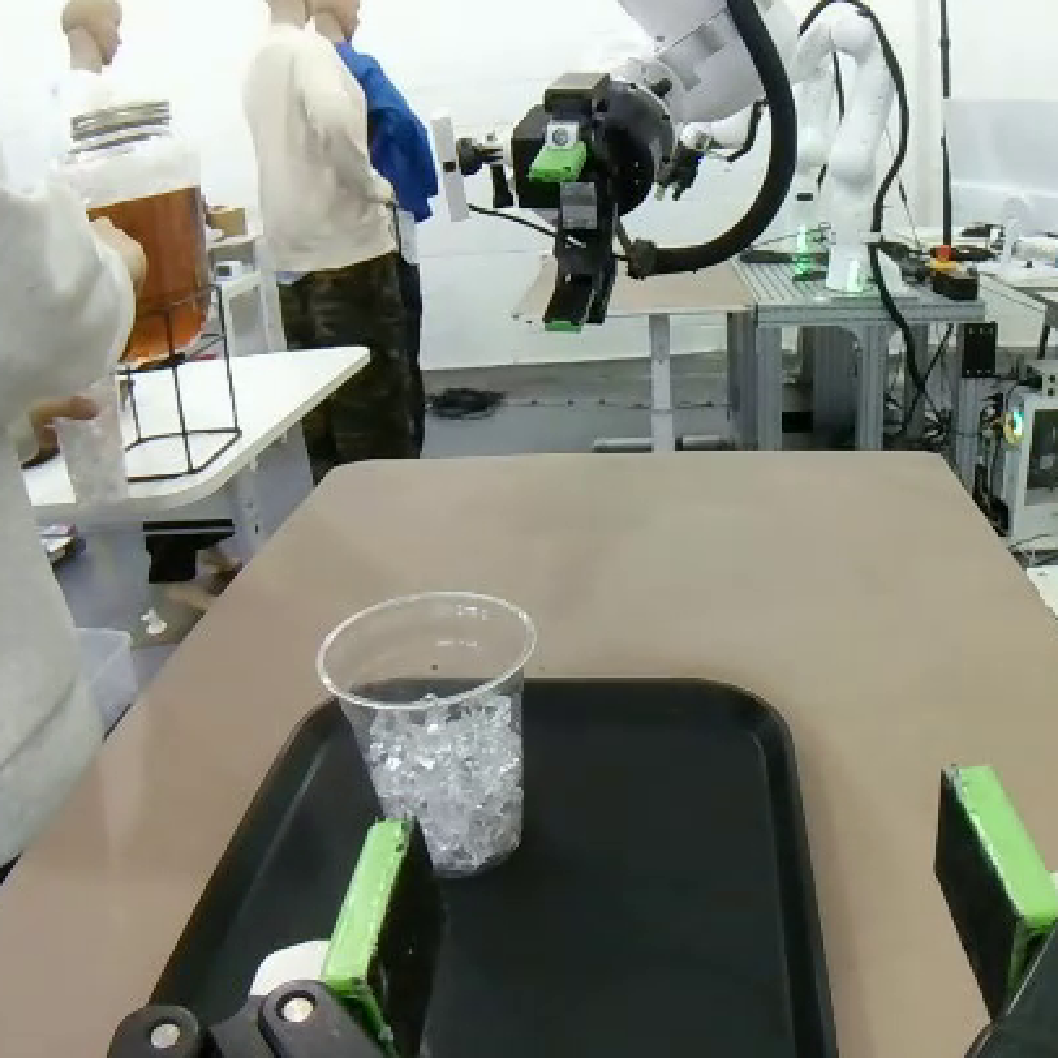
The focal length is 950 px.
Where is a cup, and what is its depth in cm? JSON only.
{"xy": [431, 725], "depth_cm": 35.7}
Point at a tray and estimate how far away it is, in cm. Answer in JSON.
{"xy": [621, 915], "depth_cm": 37.7}
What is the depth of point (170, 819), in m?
0.426
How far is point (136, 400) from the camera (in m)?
1.120
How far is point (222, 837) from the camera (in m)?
0.416
